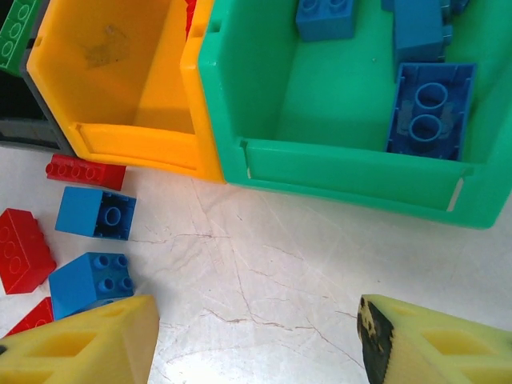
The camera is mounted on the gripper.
Suppose you tipped the photo onto its side so its top edge faced right. Which of the dark blue lego at 90,212 or the green lego at 14,32 would sit nearer the left edge? -> the dark blue lego
Sideways bump of the dark blue lego at 90,212 with the gripper: leading edge is right or left, camera view? -> left
